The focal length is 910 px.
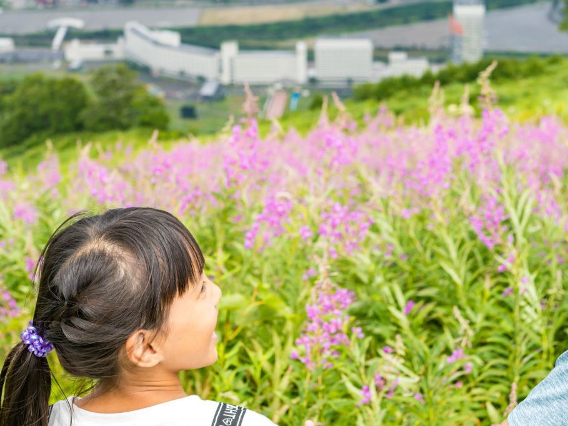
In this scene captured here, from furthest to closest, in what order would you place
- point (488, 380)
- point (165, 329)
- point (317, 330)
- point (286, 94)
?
point (286, 94) > point (488, 380) > point (317, 330) > point (165, 329)

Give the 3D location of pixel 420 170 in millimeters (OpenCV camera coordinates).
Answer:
(779, -240, 5164)

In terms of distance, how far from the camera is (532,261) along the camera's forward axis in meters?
4.62

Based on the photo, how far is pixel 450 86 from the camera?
3216 centimetres

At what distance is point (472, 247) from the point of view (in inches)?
186

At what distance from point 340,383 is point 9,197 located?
3.41 m

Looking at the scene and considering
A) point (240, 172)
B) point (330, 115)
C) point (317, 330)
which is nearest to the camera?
point (317, 330)

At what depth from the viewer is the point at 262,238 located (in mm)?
4472

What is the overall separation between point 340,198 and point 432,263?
1.20 m

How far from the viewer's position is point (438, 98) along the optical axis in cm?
570

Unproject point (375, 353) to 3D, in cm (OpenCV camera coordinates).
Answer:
(44, 67, 433)

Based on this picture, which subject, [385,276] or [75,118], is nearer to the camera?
[385,276]

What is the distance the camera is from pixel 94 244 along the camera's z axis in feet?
6.11

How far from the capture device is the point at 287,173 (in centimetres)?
568

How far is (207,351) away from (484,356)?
2.47m

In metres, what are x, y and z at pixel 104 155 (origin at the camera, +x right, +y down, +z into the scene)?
(-1.43, -0.46, 7.43)

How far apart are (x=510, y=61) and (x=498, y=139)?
108 feet

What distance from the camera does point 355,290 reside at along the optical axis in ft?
15.0

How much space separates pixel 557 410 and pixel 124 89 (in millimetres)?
69984

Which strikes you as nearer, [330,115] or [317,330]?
[317,330]

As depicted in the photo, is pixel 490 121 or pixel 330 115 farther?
pixel 330 115

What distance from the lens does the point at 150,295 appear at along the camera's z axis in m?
1.85

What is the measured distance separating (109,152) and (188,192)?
248 cm
